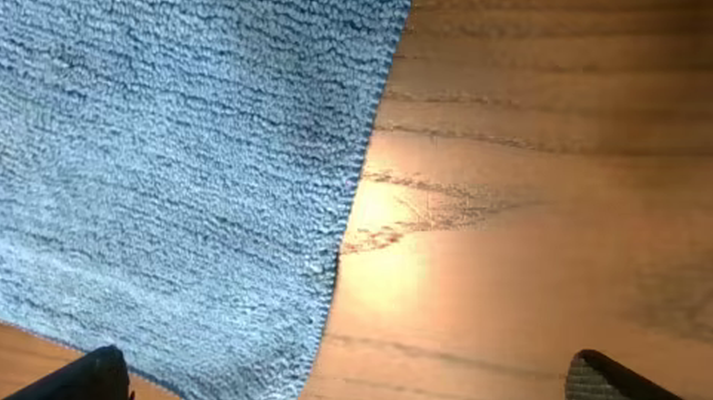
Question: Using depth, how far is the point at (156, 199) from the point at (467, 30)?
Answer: about 4.1 inches

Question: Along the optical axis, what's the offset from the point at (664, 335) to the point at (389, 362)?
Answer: about 1.1 inches

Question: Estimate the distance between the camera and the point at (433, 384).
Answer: about 6.6 inches

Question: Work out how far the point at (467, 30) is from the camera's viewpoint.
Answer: about 4.3 inches

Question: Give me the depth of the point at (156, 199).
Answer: about 5.9 inches

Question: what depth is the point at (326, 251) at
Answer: about 5.8 inches

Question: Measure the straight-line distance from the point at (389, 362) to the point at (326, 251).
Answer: about 2.0 inches

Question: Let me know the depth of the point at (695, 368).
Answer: about 5.6 inches

